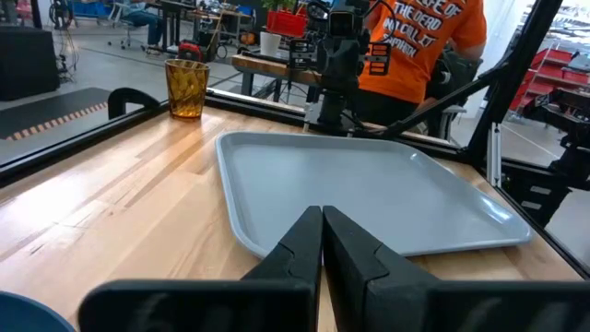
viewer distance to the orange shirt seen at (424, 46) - 48.5 in.
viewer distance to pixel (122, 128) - 21.3 in.
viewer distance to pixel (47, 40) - 116.7 in.
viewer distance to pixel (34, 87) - 115.4 in.
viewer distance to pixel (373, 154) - 26.4 in.
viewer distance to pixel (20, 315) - 7.9 in.
